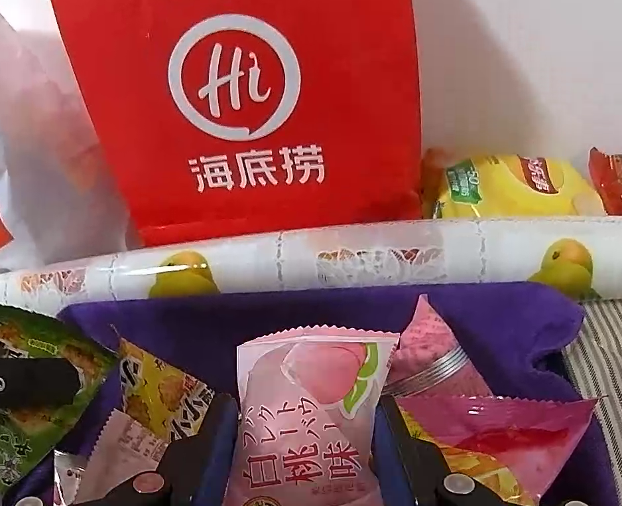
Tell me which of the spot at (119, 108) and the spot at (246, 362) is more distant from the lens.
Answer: The spot at (119, 108).
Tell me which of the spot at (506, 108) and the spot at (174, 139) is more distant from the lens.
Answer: The spot at (506, 108).
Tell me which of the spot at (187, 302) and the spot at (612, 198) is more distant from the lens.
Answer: The spot at (612, 198).
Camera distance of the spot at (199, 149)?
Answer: 268mm.
